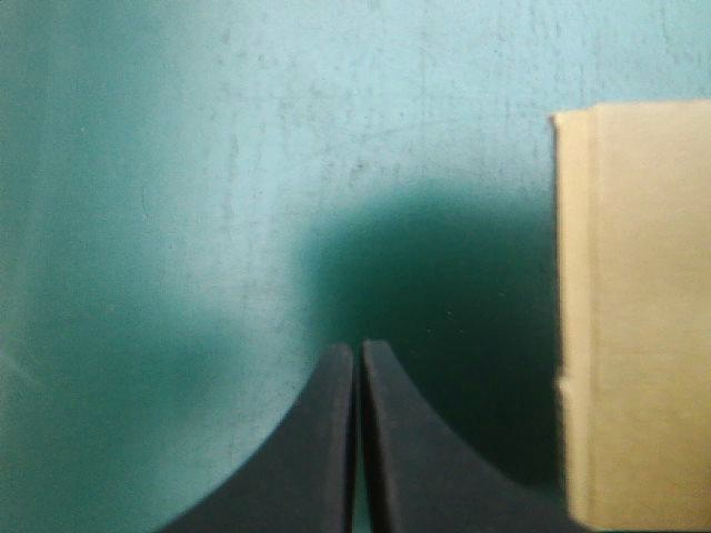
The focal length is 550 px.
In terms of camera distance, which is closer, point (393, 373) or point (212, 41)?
point (393, 373)

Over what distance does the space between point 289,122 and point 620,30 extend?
204 mm

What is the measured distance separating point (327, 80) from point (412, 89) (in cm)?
4.3

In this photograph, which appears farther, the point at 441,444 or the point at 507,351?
the point at 507,351

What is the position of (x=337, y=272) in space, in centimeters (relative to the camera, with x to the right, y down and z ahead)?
(-0.6, 1.5, 24.2)

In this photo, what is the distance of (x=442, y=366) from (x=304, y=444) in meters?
0.184

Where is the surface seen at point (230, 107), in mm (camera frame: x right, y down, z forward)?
(-51, -57, 236)

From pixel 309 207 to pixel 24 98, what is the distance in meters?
0.117

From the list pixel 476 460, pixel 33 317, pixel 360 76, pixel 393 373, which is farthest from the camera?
pixel 360 76

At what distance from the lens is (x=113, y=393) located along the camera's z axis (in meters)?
0.208

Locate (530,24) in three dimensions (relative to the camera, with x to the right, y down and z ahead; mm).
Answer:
(95, -114, 293)

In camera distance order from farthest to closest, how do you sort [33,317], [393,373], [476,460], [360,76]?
[360,76] > [33,317] > [393,373] > [476,460]

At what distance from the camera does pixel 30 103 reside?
21.1 centimetres

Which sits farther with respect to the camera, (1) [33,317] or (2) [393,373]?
(1) [33,317]

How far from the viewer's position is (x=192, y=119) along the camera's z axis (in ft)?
0.754

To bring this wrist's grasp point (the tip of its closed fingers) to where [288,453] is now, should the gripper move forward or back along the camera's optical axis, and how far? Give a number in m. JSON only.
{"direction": "back", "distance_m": 0.044}

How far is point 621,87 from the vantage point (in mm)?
309

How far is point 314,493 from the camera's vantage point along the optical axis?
0.216ft

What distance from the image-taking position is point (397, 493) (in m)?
0.066

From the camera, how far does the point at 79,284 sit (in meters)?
0.209

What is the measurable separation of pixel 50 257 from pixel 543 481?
0.237 m

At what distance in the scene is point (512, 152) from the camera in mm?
280

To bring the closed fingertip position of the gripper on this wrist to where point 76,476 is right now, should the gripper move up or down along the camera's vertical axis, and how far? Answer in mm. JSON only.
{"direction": "down", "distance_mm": 55}

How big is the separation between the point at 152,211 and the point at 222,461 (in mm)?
103

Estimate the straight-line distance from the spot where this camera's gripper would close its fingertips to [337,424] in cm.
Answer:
3.7

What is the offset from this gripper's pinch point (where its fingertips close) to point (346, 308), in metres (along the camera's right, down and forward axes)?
(-0.004, -0.001, 0.122)

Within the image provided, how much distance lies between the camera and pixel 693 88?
32.7cm
